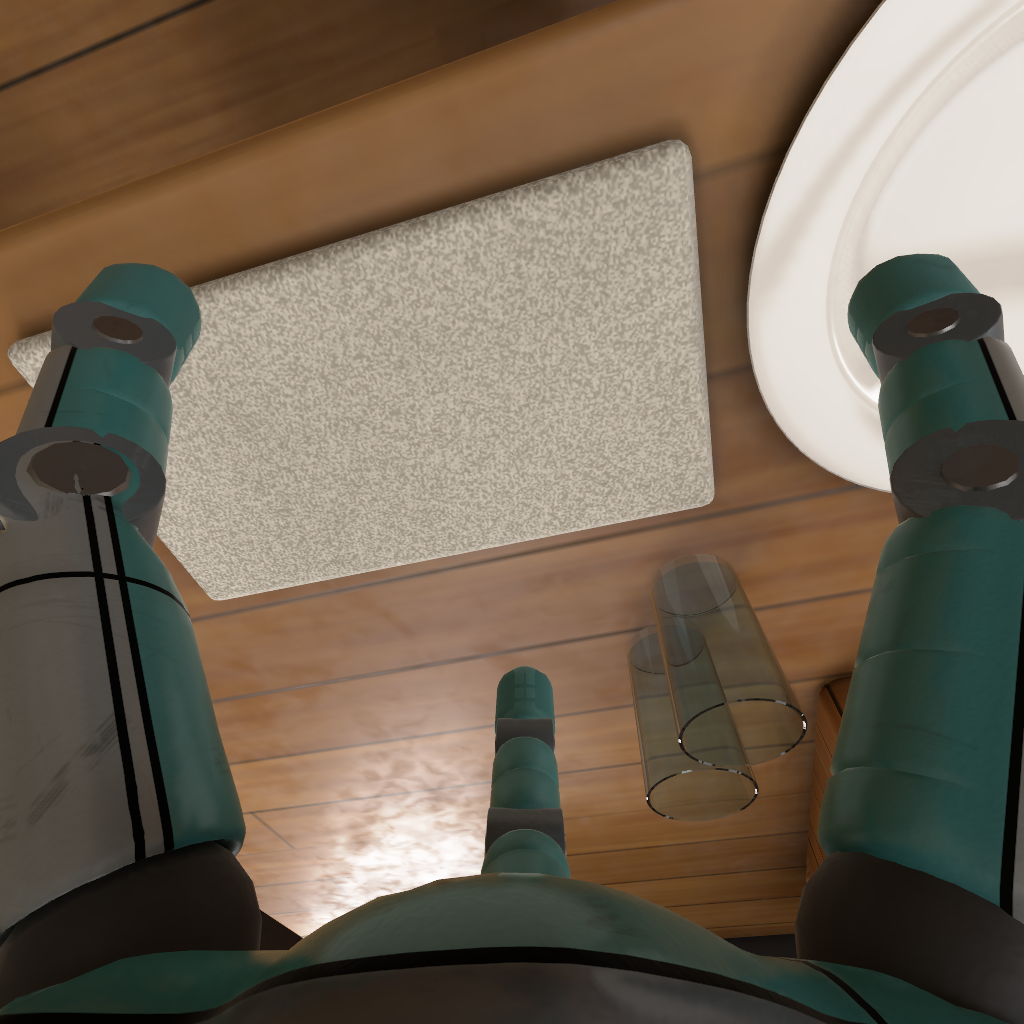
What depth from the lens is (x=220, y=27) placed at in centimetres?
88.8

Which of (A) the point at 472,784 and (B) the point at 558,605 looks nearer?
(B) the point at 558,605

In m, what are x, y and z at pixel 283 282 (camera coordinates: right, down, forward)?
(-0.110, -0.110, 0.272)

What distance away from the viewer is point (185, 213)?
0.271m

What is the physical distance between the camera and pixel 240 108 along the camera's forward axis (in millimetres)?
951

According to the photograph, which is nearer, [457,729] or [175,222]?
[175,222]

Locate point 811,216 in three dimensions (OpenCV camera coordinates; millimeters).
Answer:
(132, -130, 250)

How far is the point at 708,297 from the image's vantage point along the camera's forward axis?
0.953ft

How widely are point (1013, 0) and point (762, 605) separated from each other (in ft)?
1.111

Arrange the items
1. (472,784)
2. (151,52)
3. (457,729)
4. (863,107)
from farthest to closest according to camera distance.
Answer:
(151,52)
(472,784)
(457,729)
(863,107)

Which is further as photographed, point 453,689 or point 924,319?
point 453,689

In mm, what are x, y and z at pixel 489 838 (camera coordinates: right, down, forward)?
(-5, 73, 126)

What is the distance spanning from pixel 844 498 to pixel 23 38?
4.425 ft

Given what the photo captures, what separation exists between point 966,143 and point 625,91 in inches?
5.87

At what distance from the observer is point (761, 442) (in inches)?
13.45

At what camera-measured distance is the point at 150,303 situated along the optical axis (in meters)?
0.097

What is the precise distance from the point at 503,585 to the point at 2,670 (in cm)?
37.1

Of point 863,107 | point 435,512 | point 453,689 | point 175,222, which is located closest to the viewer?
point 863,107

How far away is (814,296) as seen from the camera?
27.1 centimetres

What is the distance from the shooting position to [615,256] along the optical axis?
26.2 centimetres

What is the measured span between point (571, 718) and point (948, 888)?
50.6cm

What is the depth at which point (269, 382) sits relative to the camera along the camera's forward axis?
304 mm

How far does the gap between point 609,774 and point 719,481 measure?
1.202 ft
